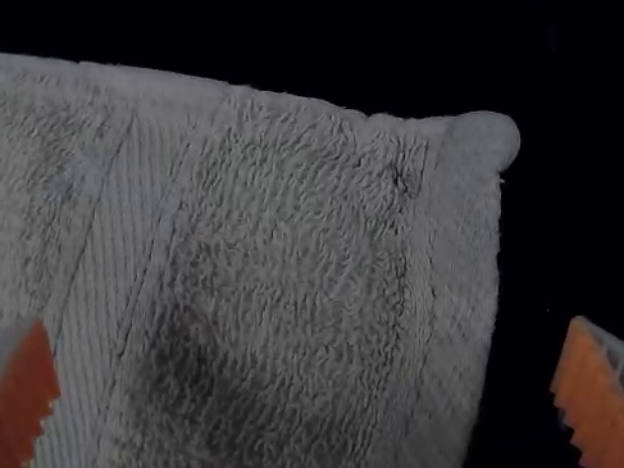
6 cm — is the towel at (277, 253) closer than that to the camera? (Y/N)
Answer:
N
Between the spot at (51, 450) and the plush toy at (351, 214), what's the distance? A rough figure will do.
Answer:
I don't see the plush toy anywhere in the frame.
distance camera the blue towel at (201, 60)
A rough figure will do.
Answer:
I can't tell, because I don't see any blue towel.
